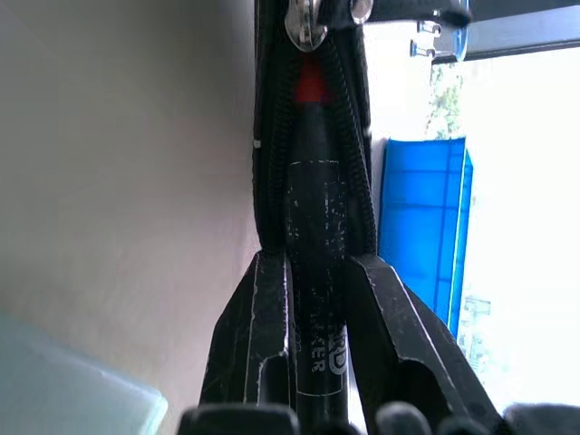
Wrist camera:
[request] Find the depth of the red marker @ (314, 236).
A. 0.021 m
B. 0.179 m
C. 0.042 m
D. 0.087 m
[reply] D. 0.087 m
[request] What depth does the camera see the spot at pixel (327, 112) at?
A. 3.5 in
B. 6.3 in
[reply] A. 3.5 in
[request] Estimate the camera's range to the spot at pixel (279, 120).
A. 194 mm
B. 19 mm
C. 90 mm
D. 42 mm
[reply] C. 90 mm
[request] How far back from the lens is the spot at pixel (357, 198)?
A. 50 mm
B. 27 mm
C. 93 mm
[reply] C. 93 mm
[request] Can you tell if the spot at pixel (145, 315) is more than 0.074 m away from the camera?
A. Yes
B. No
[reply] A. Yes
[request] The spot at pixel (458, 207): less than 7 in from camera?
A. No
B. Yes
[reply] A. No
